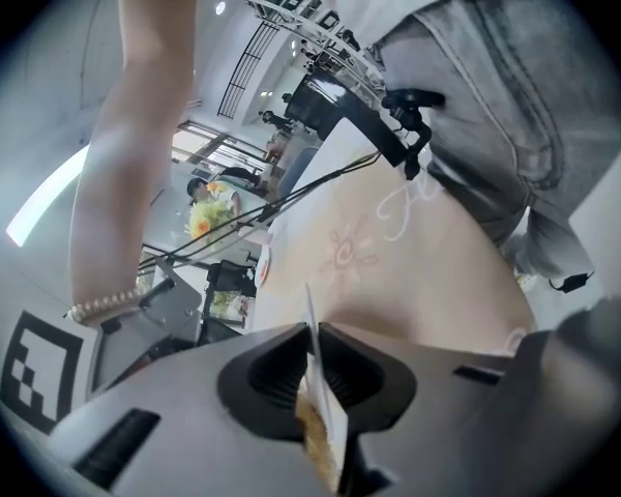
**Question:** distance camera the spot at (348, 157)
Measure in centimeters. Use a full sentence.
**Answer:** The spot at (348, 157) has a depth from the camera of 28.8 centimeters.

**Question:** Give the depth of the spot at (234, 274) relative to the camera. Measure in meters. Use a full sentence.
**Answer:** The spot at (234, 274) is at a depth of 2.226 meters.

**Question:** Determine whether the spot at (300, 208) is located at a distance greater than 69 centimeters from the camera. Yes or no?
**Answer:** No.

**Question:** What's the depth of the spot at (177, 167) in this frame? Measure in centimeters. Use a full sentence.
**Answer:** In this image, the depth of the spot at (177, 167) is roughly 235.8 centimeters.

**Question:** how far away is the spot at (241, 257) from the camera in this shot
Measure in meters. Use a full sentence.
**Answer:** The spot at (241, 257) has a depth from the camera of 2.370 meters.

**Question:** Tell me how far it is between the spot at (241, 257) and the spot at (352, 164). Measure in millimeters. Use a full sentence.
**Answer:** The spot at (241, 257) and the spot at (352, 164) sit about 2422 millimeters from each other.

